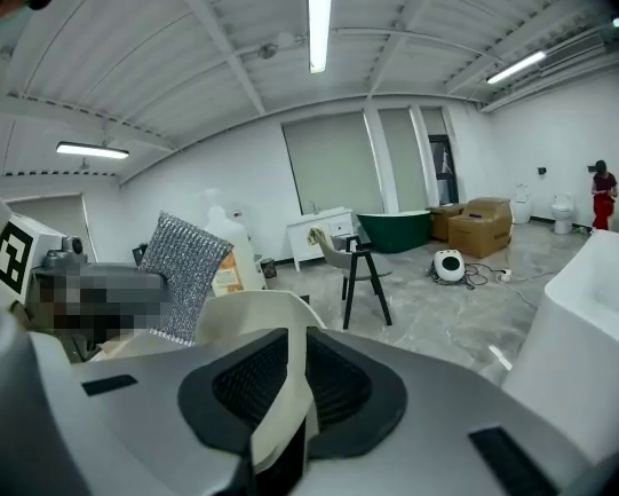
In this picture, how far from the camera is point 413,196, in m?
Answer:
Its depth is about 2.99 metres.
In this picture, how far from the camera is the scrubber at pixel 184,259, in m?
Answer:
Its depth is about 0.16 metres.
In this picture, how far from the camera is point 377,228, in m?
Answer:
Its depth is about 2.51 metres.
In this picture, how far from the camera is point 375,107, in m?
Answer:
Its depth is about 2.56 metres.
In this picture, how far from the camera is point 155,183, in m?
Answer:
Its depth is about 2.65 metres.
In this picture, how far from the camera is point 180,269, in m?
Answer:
Its depth is about 0.15 metres.
